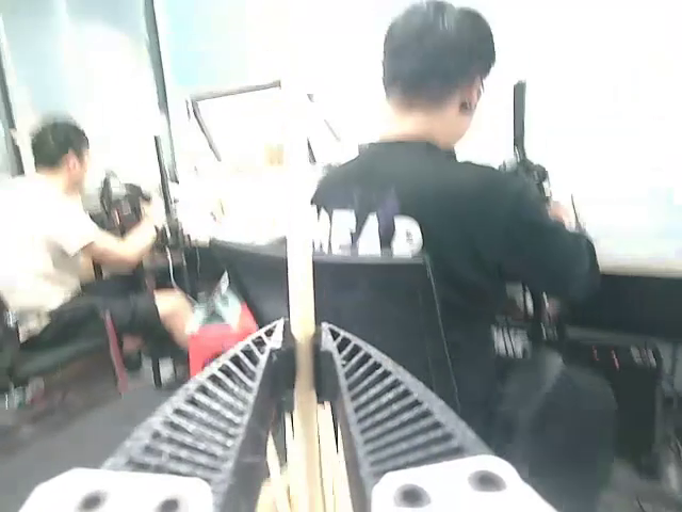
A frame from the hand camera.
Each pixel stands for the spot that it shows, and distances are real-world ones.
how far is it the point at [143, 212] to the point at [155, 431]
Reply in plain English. Measured in 3D, the distance from the point at [143, 212] to the point at [155, 431] is 2.19 meters.
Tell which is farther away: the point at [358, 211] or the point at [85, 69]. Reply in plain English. Between the point at [85, 69] and the point at [358, 211], the one that lies farther from the camera is the point at [85, 69].
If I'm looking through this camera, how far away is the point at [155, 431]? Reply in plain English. The picture puts the point at [155, 431] at a depth of 0.09 meters.
